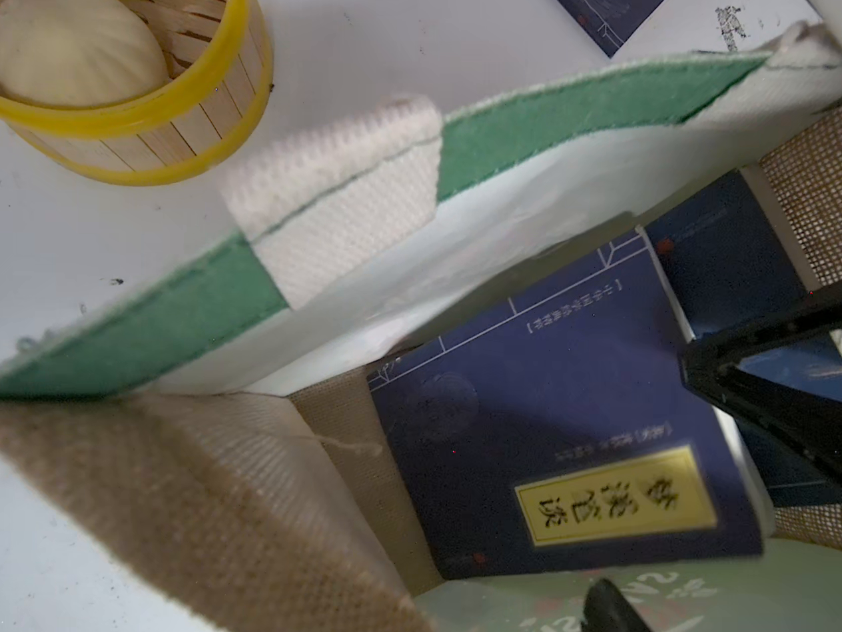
Should a rope on the canvas bag at (x=569, y=145) be pulled rightwards to centre it in the frame? no
Counting everything to the gripper's right as seen by the camera, is the yellow label at (x=667, y=484) one of the things counted? yes
Which image half, right or left, should the arm drop a lid in so it is on the other side from the navy book at (x=614, y=434)? left
